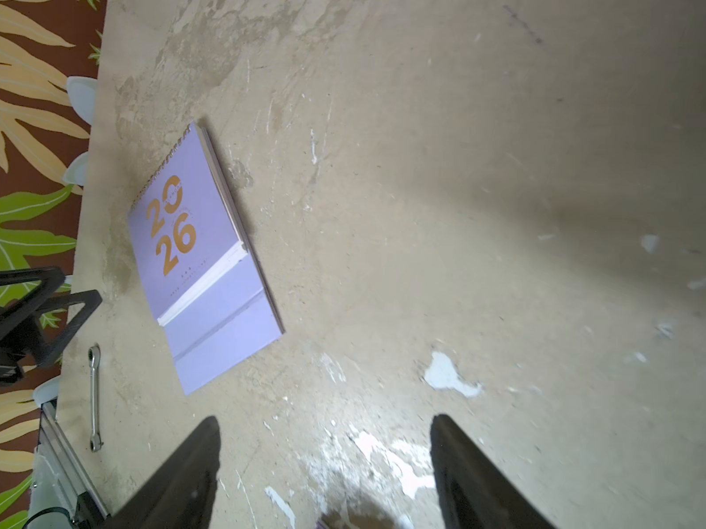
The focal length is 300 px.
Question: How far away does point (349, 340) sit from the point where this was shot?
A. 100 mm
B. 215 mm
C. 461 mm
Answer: B. 215 mm

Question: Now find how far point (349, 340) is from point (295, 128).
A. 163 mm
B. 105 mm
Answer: A. 163 mm

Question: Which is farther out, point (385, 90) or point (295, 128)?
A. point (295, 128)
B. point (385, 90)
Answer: A. point (295, 128)

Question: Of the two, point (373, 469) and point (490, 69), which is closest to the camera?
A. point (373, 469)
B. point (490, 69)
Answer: B. point (490, 69)

